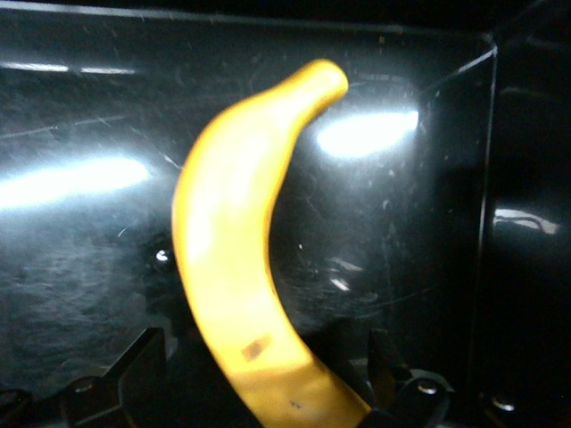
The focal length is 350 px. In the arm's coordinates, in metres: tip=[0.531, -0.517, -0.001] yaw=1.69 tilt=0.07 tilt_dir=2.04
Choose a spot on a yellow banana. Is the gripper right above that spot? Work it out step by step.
Yellow banana: pixel (235, 168)
Spot straight below the gripper: (266, 348)
Error right in the picture ≈ -0.009 m
Error up in the picture ≈ 0.083 m
Picture right, in the arm's axes = (cos(yaw), sin(yaw)) = (cos(1.69), sin(1.69)) = (-0.119, 0.993)
Picture up, in the arm's axes = (-sin(yaw), cos(yaw)) = (-0.993, -0.119)
Move = error right × picture right + error up × picture up = -0.009 × (-0.119, 0.993) + 0.083 × (-0.993, -0.119) = (-0.081, -0.019) m
Goal = tip + move = (0.531, -0.517) + (-0.081, -0.019) = (0.450, -0.536) m
Length of the move = √((-0.081)² + (-0.019)²) = 0.083 m
Lined up (within 0.02 m)? 0.083 ≥ 0.02, so no
